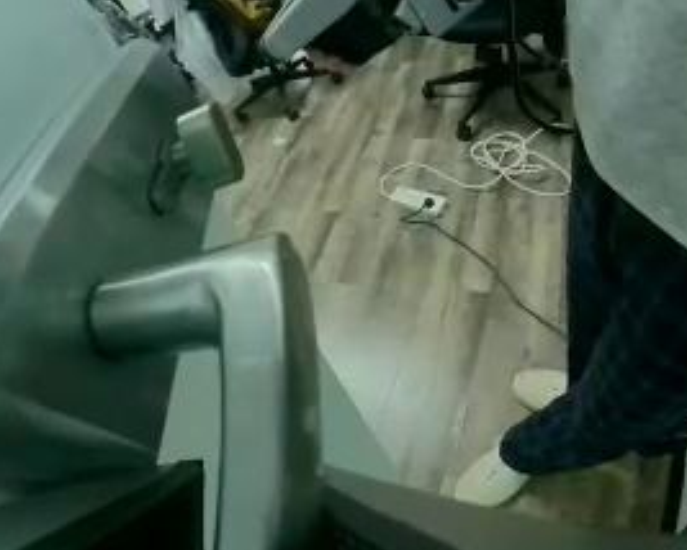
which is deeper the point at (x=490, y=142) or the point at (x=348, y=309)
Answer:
the point at (x=490, y=142)
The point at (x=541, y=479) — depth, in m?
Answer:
about 0.8 m
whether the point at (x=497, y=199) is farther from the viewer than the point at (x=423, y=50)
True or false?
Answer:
false
